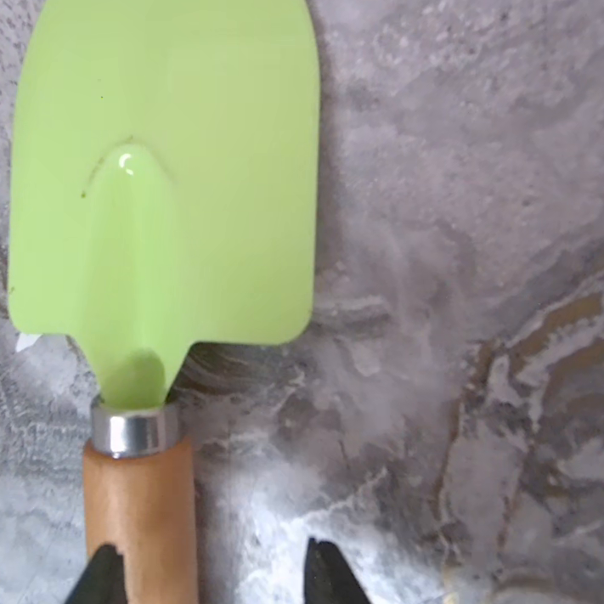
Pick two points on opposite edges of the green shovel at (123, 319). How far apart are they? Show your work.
True size ≈ 6.6 cm
Opposite edges: (11, 316), (304, 326)
Size in pixels = √((304 - 11)² + (326 - 316)²) = 293 px
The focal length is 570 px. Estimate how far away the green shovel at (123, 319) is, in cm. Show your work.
Depth = focal length · true size / size in pixels = 570 · 6.6 / 293 = 12.8 cm
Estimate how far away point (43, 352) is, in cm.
14.3
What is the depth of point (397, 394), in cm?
11.1
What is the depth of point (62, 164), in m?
0.124
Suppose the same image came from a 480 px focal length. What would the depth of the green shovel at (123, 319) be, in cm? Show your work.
Depth = focal length · true size / size in pixels = 480 · 6.6 / 293 = 10.8 cm
